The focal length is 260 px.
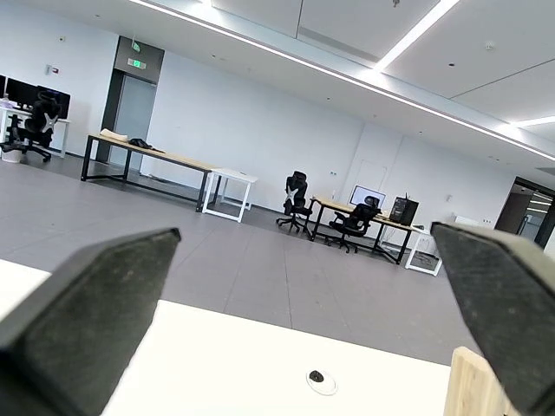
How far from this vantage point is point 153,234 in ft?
0.262

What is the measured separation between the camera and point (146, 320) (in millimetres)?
76

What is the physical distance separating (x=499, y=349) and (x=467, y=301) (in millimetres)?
14

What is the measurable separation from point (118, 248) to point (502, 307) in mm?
93

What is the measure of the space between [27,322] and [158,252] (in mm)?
38

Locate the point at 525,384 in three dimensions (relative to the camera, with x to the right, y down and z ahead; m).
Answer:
(0.052, 0.037, 0.058)

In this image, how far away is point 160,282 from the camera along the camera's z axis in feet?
0.273

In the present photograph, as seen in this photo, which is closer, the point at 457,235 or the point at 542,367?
the point at 542,367

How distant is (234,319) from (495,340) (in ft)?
1.804

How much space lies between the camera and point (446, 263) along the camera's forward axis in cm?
8.7

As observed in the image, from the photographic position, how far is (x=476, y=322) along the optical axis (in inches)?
2.87

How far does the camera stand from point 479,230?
7.6cm

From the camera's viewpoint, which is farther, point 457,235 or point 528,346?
point 457,235

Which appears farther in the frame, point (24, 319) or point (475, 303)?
point (475, 303)

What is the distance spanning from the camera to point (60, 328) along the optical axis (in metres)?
0.048

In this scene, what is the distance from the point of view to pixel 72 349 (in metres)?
0.051

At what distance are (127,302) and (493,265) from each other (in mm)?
92

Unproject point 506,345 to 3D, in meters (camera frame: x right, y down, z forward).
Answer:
(0.051, 0.030, 0.063)

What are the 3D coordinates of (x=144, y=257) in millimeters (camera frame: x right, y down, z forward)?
(-41, 10, 73)

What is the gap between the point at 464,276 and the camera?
7.7 cm

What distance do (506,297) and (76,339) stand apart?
0.094 m
